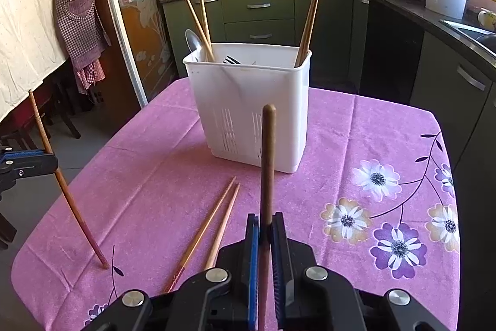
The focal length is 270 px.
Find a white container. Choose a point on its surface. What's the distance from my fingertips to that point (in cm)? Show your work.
Where the fingertips would meet: at (262, 232), depth: about 12.9 cm
White container: at (230, 93), depth: about 29.4 cm
Ahead = object depth - fingertip depth = 29.4 - 12.9 = 16.5 cm
Right of the fingertips: about -3.5 cm
Down from the fingertips: about -11.1 cm
Straight-line distance = sqrt(ahead^2 + right^2 + down^2) = sqrt(16.5^2 + (-3.5)^2 + (-11.1)^2) = 20.2 cm
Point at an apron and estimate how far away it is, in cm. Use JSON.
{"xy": [76, 17], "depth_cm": 92.4}
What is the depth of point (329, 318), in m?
0.06
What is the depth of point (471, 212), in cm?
60.4
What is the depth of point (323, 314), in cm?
6.6
